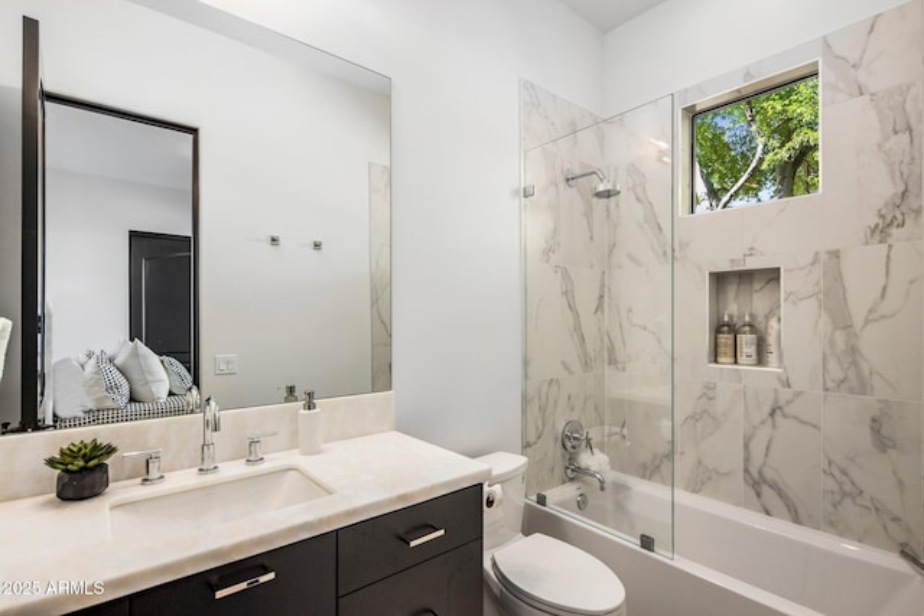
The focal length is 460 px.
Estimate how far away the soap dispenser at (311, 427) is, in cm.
136.8
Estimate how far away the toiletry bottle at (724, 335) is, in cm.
218.6
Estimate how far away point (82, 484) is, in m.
1.014
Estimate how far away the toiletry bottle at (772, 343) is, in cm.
205.9
